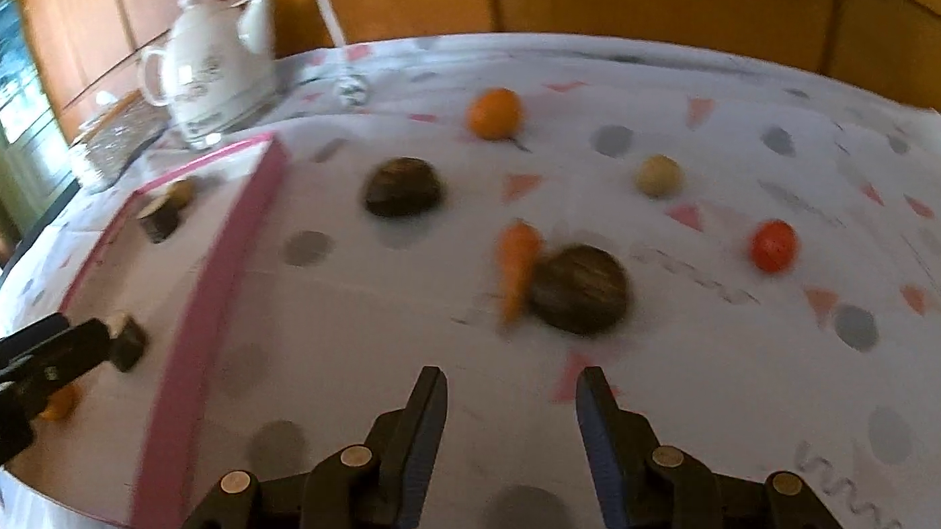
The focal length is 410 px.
**Report the depth value at the dark round fruit at (x=581, y=294).
a) 31.9 cm
b) 16.4 cm
c) 62.4 cm**
b

**Which has the larger distance to the camera, the carrot at (x=521, y=242) or the orange fruit at (x=495, y=114)?
a) the orange fruit
b) the carrot**
a

**Is the dark round fruit at (x=581, y=294)'s width under 3.1 cm?
a) Yes
b) No**
b

